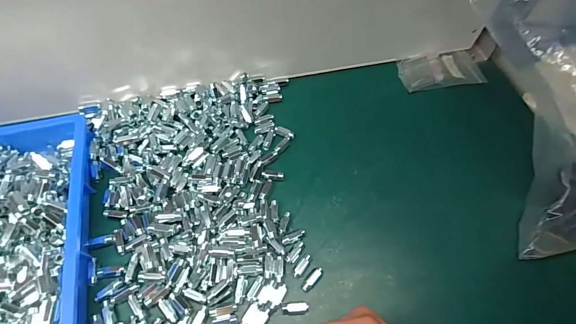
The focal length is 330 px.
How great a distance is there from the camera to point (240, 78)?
0.463 metres

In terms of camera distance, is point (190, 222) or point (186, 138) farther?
point (186, 138)

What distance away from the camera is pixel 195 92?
451 mm

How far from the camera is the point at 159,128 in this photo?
435 millimetres

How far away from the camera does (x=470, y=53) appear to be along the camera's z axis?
53.1cm

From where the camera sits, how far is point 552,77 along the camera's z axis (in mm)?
379

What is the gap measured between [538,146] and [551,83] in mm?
76

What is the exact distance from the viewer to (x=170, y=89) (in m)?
0.455

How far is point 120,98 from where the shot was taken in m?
0.450

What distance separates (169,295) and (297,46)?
36.9 centimetres

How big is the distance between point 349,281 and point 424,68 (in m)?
0.332

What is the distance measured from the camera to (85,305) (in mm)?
330

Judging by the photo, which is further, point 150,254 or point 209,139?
point 209,139

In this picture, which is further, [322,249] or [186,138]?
[186,138]

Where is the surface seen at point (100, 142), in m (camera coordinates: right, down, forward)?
(-0.239, -0.025, 0.416)

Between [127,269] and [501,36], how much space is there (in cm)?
62.3

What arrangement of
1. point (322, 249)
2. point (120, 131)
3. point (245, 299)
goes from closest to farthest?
point (245, 299)
point (322, 249)
point (120, 131)

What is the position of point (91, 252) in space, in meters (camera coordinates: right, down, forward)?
(-0.215, 0.099, 0.359)

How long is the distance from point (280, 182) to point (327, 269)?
118 millimetres

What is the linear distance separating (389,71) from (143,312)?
462 mm

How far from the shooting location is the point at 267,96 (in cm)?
47.1

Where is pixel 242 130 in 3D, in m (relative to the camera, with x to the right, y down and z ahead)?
(-0.061, -0.042, 0.439)

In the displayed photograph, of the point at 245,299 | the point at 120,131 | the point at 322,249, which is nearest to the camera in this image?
the point at 245,299
